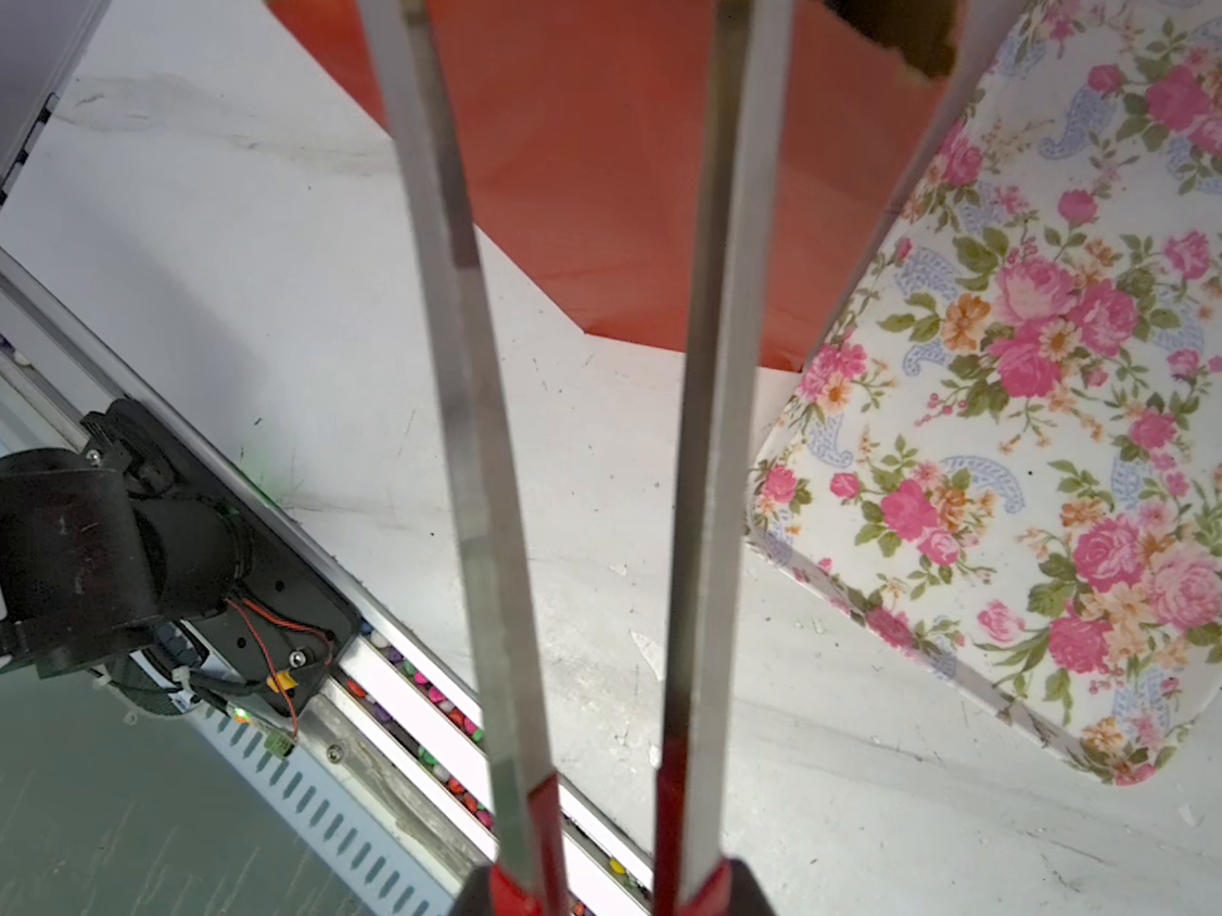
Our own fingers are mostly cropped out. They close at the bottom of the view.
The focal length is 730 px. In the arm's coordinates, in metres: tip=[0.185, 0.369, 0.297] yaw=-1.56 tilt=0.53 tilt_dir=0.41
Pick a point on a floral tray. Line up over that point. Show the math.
Floral tray: at (1150, 355)
Going straight down, the gripper lands at: (607, 904)
Gap right in the image: about 0.186 m
Gap up in the image: about 0.111 m
Image right, in the arm's axes = (cos(yaw), sin(yaw)) = (cos(-1.56), sin(-1.56)) = (0.011, -1.000)
Image up, in the arm's axes = (-sin(yaw), cos(yaw)) = (1.000, 0.011)
Move = gap right * image right + gap up * image up = 0.186 * (0.011, -1.000) + 0.111 * (1.000, 0.011) = (0.113, -0.185) m
Target = tip + move = (0.185, 0.369) + (0.113, -0.185) = (0.298, 0.184) m
Distance to move = sqrt(0.113^2 + (-0.185)^2) = 0.217 m
Lined up before the move (within 0.02 m)? 0.217 >= 0.02, so no
